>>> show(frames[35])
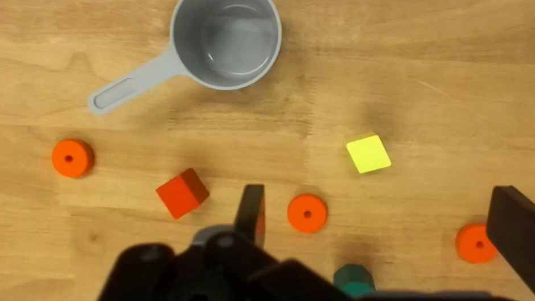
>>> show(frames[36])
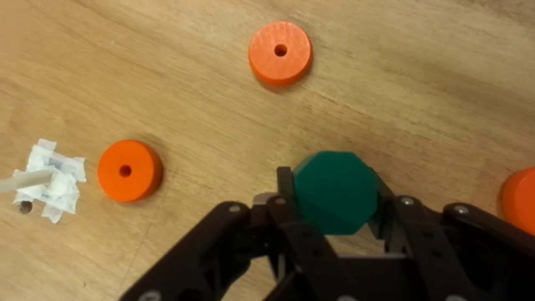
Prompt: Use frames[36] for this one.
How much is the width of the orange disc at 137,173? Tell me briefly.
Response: Around 3.7 cm, I'd say.

